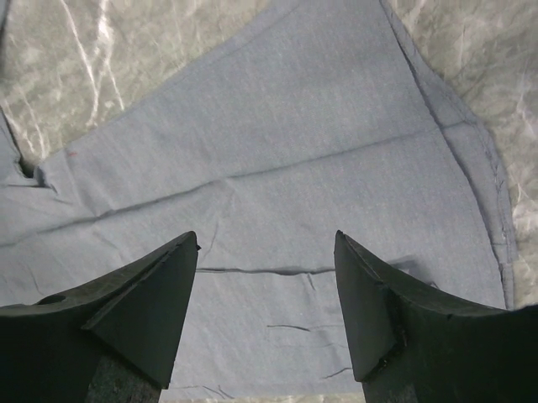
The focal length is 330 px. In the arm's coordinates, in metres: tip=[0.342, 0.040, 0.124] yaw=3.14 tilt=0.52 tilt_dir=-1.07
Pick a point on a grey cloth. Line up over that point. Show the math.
Grey cloth: at (313, 128)
Where the gripper would land: (310, 165)
Gap right in the picture ≈ 0.002 m
Gap up in the picture ≈ 0.027 m
Picture right, in the arm's axes = (cos(yaw), sin(yaw)) = (cos(3.14), sin(3.14)) = (-1.000, 0.002)
Picture up, in the arm's axes = (-sin(yaw), cos(yaw)) = (-0.002, -1.000)
Move = gap right × picture right + gap up × picture up = 0.002 × (-1.000, 0.002) + 0.027 × (-0.002, -1.000) = (-0.002, -0.027) m
Target = tip + move = (0.342, 0.040) + (-0.002, -0.027) = (0.340, 0.013) m
Distance to move = √((-0.002)² + (-0.027)²) = 0.027 m
Lined up to begin with (within 0.02 m)? 0.027 ≥ 0.02, so no
